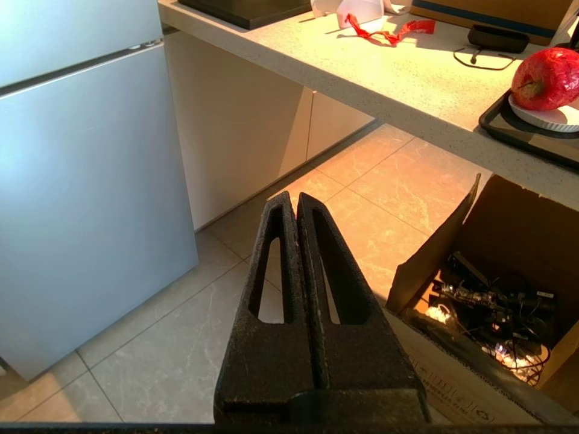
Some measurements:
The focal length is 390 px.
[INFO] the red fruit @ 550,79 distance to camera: 48.8 cm.
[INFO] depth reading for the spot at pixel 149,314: 117.4 cm.
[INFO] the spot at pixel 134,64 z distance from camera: 77.0 cm.
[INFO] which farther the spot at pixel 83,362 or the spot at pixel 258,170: The spot at pixel 258,170.
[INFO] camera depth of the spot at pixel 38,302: 87.6 cm.
